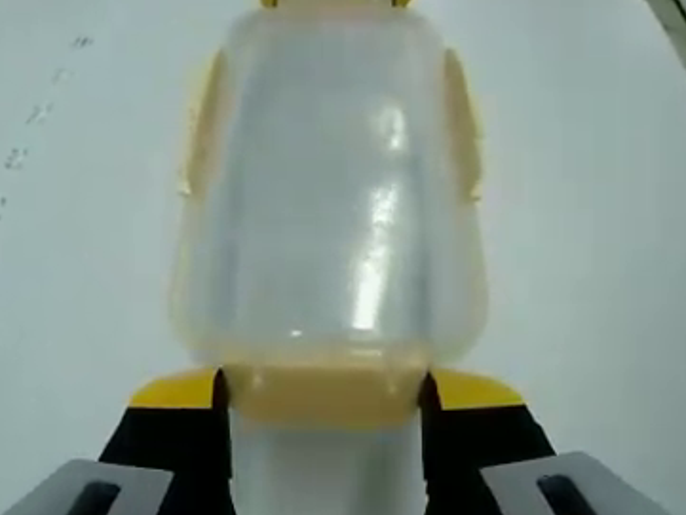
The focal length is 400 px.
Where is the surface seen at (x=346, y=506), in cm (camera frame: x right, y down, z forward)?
(0.3, 12.1, 16.7)

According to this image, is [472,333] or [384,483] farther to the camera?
[472,333]

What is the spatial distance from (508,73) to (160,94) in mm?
255

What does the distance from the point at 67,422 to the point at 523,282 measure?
10.32 inches

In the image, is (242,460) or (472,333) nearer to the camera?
(242,460)

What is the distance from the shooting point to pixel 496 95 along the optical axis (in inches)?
9.85

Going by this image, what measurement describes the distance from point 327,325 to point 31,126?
272 mm

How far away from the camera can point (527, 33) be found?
0.906ft

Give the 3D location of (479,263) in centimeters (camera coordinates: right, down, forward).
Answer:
(7.3, 0.5, 20.9)

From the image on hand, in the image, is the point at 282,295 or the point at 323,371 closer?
the point at 323,371

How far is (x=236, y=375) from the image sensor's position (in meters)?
0.116

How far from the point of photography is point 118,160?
8.87 inches

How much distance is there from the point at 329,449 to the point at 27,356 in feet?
0.588

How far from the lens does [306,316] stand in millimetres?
186

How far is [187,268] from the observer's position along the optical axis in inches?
7.98

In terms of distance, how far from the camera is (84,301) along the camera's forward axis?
0.195 metres

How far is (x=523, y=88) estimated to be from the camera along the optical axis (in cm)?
25.4

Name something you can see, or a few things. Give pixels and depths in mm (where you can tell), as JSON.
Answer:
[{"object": "yellow end latch", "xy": [325, 392], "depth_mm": 120}, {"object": "clear plastic food container", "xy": [329, 192]}]
